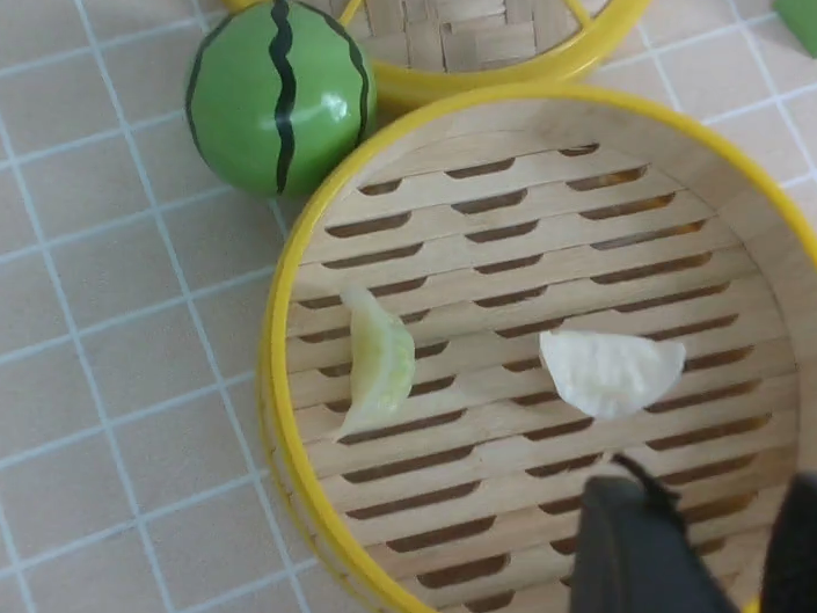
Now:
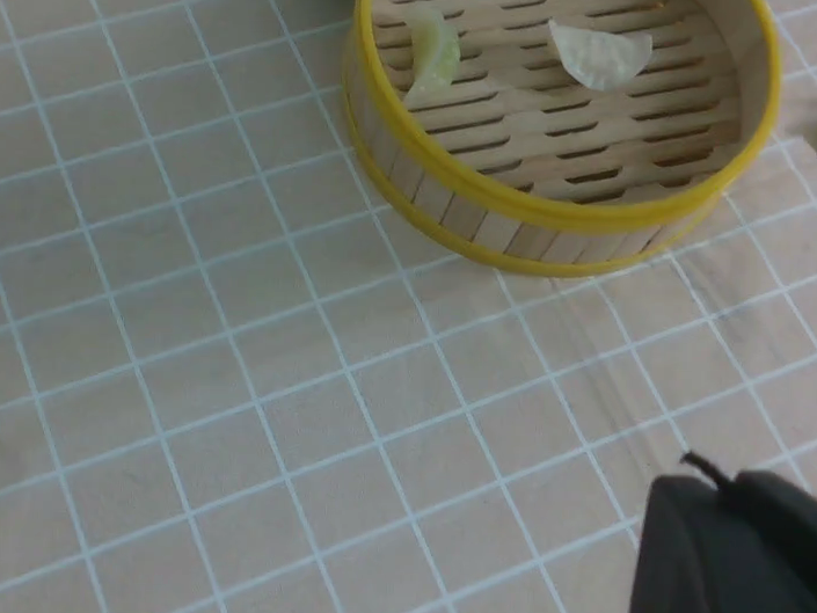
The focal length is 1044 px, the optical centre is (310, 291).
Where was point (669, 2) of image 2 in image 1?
[712, 258]
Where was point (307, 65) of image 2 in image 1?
[211, 337]
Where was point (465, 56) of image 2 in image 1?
[424, 354]
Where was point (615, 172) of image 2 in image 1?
hidden
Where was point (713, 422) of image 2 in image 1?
out of view
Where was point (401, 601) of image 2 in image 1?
out of view
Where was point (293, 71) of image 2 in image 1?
[191, 347]
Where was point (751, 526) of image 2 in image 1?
on the gripper
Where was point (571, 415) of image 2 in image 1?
out of view
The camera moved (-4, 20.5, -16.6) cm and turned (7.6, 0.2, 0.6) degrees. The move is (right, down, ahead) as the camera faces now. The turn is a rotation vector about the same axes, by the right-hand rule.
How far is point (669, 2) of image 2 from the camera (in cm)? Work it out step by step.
Same point in image 1: (712, 258)
Lens distortion: small
With the camera's turn undone = (712, 258) rotated by (-7.6, -0.2, -0.6) degrees = (710, 393)
Disparity in y = 393 − 2 = 391 px
Pixels from centre = 393 − 291 = 102 px
Depth = (focal length × move down − pixels from centre × move ahead) ÷ disparity = (1044 × 20.5 − 102 × (-16.6)) ÷ 391 = (21402 − (-1693.2)) ÷ 391 = 23095.2 ÷ 391 = 59.1 cm
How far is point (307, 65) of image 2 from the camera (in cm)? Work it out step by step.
Same point in image 1: (211, 337)
Lens distortion: small
With the camera's turn undone = (211, 337) rotated by (-7.6, -0.2, -0.6) degrees = (207, 479)
Disparity in y = 479 − 65 = 414 px
Pixels from centre = 479 − 291 = 188 px
Depth = (focal length × move down − pixels from centre × move ahead) ÷ disparity = (1044 × 20.5 − 188 × (-16.6)) ÷ 414 = (21402 − (-3120.8)) ÷ 414 = 24522.8 ÷ 414 = 59.2 cm
